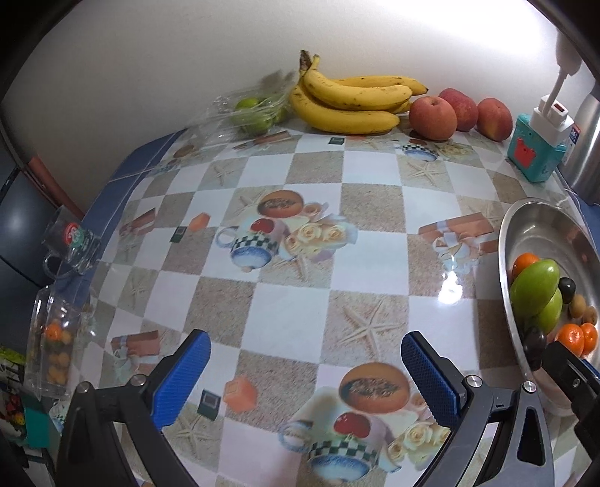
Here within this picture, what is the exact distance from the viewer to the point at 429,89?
0.938ft

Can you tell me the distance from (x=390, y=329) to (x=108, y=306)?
1.126 feet

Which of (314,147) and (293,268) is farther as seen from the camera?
(314,147)

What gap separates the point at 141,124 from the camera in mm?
439

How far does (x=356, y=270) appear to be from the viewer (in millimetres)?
194

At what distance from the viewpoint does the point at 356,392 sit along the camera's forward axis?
147 mm

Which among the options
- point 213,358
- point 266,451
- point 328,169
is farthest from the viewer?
point 328,169

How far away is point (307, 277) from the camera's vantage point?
20.0 centimetres

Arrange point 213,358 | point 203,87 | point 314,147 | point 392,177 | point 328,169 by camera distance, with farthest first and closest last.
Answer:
point 203,87, point 314,147, point 328,169, point 392,177, point 213,358

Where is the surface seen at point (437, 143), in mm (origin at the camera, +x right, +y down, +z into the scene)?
(193, -174, 259)

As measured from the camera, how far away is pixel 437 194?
214 mm

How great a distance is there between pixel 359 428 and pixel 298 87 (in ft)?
1.392

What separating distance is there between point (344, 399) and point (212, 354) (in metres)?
0.117

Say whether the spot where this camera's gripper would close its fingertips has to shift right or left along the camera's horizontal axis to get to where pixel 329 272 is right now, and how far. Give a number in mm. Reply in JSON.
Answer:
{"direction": "right", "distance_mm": 23}

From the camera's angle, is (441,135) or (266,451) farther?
(441,135)

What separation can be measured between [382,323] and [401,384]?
0.051m

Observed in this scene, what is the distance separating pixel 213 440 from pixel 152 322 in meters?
0.140

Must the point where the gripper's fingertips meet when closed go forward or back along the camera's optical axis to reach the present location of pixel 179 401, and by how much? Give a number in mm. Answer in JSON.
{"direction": "back", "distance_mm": 61}

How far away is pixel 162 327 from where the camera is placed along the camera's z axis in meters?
0.201

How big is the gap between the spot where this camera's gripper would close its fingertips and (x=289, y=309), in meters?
0.059

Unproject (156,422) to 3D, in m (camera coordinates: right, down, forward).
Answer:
(-0.049, 0.052, 0.051)

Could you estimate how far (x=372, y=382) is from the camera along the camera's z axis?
0.487 ft

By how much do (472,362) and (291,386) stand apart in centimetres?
14.6

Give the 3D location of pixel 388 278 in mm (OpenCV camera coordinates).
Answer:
(71, 13, 185)

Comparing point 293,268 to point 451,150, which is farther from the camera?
point 451,150

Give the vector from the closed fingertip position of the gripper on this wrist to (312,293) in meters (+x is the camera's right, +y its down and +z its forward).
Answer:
(0.007, -0.010, 0.062)

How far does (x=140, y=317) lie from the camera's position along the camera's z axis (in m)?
0.212
